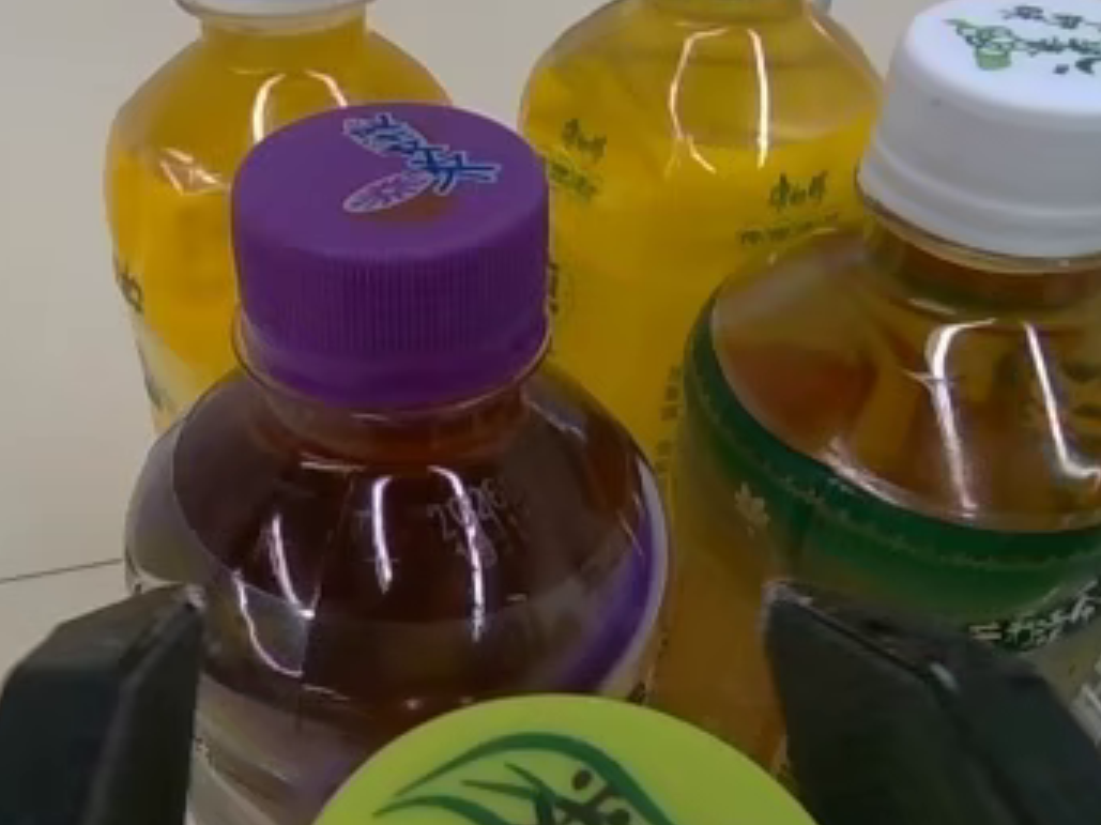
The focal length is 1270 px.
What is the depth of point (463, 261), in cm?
10.6
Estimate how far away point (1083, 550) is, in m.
0.135
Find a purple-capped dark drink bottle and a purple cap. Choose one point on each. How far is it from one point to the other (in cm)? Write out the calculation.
Purple-capped dark drink bottle: at (415, 528), depth ~ 12.3 cm
Purple cap: at (386, 216), depth ~ 10.9 cm
Difference in the image plane ~ 2.7 cm
Depth difference = 12.3 - 10.9 = 1.4 cm
Distance = sqrt(difference in the image plane**2 + depth difference**2) = sqrt(2.7**2 + 1.4**2) = 3.0 cm
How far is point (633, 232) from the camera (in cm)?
19.9
